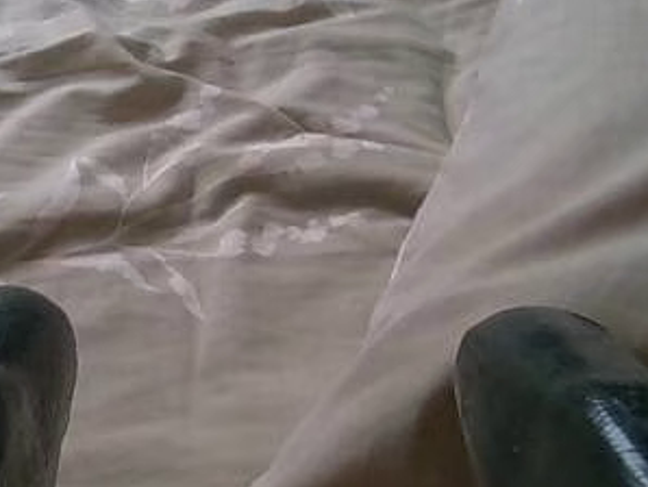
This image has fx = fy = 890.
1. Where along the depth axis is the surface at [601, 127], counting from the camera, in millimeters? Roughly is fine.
271 mm
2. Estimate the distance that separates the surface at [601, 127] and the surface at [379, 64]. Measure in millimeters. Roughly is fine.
208 mm
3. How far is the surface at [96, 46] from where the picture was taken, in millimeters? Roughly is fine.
449 mm
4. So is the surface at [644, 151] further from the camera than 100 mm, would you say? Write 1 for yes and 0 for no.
1
